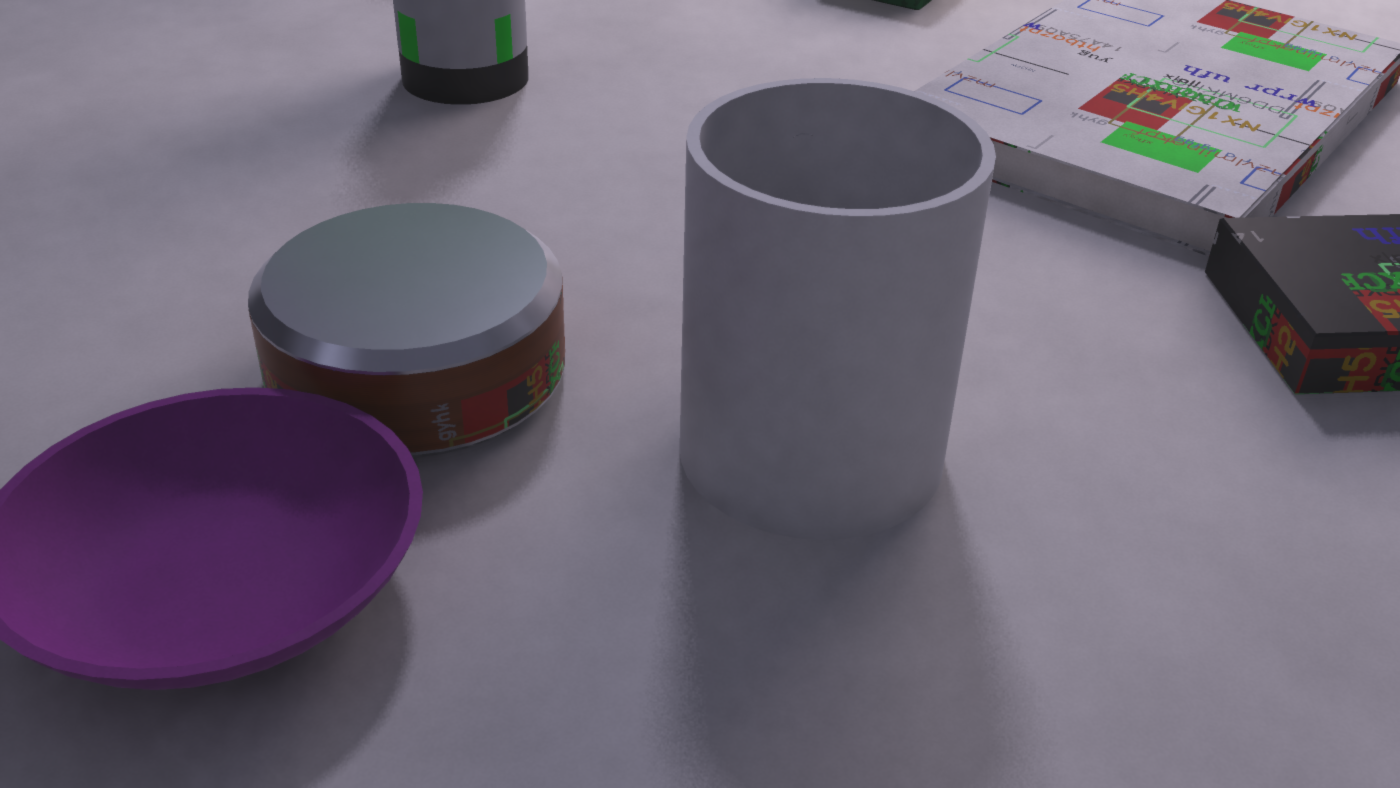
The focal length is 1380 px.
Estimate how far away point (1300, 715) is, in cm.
30.4
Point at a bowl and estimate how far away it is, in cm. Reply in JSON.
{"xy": [202, 536], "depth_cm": 33.5}
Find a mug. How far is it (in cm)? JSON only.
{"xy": [826, 300], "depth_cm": 30.4}
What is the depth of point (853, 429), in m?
0.326
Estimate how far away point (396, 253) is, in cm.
38.5
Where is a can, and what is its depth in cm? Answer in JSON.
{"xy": [415, 320], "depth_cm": 35.8}
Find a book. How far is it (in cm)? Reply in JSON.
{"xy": [1168, 108], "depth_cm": 52.0}
